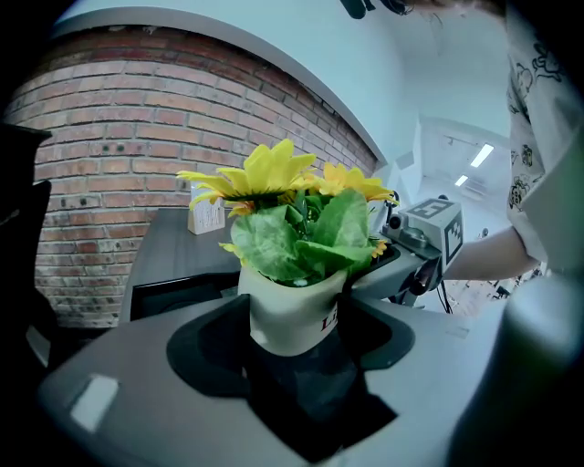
1. Depth of the surface at column 331, row 192 from the viewer?
Its depth is about 94mm.
2. Camera-to-surface at column 348, row 237 range?
Somewhere near 81mm.
3. Which of the surface at column 334, row 162 or the surface at column 202, row 256 is the shorter distance from the camera?
The surface at column 202, row 256 is closer.
4. Work out how far the surface at column 248, row 287 is from the camera's viewpoint.
Close to 80mm.
